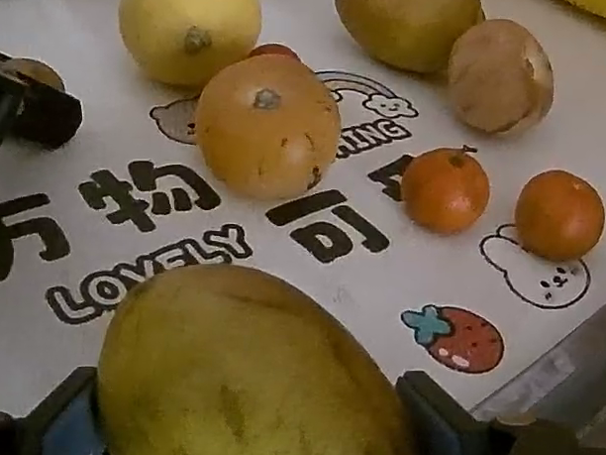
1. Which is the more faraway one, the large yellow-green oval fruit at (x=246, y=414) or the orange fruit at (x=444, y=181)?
orange fruit
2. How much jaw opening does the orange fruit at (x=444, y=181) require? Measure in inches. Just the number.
1.2
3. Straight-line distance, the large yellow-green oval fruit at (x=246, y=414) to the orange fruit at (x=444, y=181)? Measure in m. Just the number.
0.152
